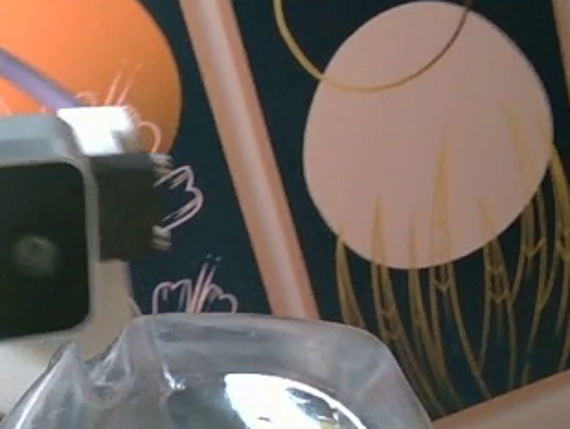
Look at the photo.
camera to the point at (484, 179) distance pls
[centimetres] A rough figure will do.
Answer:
Estimated at 76 cm.
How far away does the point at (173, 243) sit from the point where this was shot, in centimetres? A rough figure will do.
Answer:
67 cm.
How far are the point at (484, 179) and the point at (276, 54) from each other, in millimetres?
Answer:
~246 mm
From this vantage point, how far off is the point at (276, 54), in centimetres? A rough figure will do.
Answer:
I'd estimate 68 cm.
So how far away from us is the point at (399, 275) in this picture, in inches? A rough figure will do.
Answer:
Around 29 in.
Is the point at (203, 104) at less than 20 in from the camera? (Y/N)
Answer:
N.
